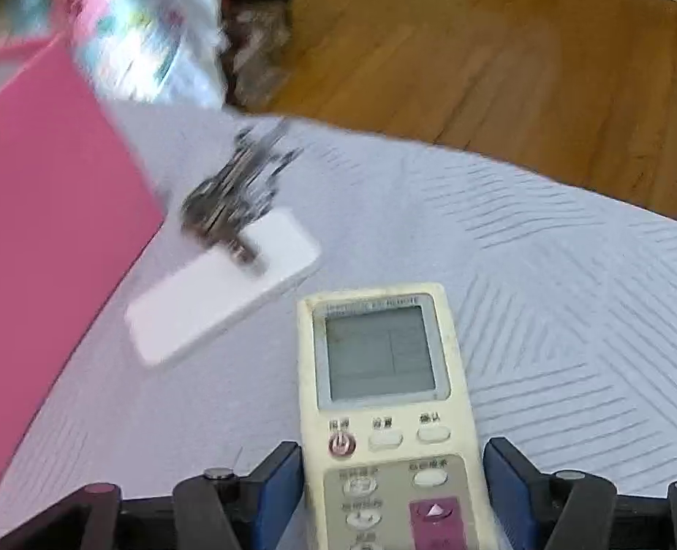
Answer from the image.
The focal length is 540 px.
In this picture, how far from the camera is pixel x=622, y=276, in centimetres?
About 18 cm
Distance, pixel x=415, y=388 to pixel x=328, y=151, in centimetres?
About 16 cm
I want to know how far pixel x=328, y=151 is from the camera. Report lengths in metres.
About 0.26 m
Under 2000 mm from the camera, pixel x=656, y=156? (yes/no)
Yes
